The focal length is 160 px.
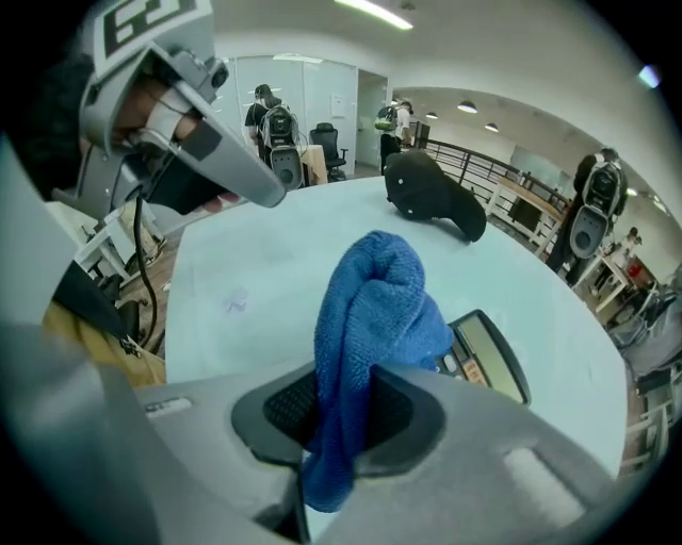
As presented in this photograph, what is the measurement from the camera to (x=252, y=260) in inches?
9.69

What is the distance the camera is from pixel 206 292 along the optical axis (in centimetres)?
20.0

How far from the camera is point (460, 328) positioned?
135 mm

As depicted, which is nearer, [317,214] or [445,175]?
[445,175]

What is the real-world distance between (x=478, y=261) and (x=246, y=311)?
0.395m

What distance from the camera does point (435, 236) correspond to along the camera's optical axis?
29.8cm

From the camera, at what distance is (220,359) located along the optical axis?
13.9cm

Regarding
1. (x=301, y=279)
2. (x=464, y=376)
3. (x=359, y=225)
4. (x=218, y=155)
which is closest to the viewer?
(x=218, y=155)

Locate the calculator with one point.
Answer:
(487, 360)

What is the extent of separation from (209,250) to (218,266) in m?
0.074

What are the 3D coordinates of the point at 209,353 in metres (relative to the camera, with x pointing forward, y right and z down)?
(0.141, -0.152, 0.092)

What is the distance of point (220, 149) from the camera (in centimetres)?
6.3

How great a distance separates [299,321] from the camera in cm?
17.5

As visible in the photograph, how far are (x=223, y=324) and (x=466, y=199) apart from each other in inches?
16.43

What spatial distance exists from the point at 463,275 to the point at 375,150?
4445 millimetres

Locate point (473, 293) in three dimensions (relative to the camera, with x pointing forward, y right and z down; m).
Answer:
(0.202, 0.197, 0.029)

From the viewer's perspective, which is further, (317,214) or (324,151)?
(324,151)

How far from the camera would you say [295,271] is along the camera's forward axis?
8.95 inches

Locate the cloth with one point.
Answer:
[373,310]
